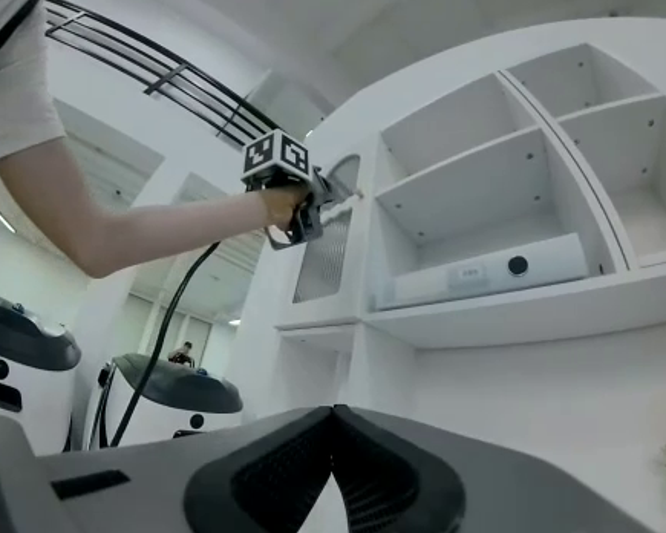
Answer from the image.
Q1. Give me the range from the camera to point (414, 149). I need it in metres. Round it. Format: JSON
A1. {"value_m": 0.74}

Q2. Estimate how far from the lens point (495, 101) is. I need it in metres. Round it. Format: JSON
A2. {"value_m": 0.53}

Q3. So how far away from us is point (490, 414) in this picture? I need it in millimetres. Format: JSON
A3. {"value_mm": 354}

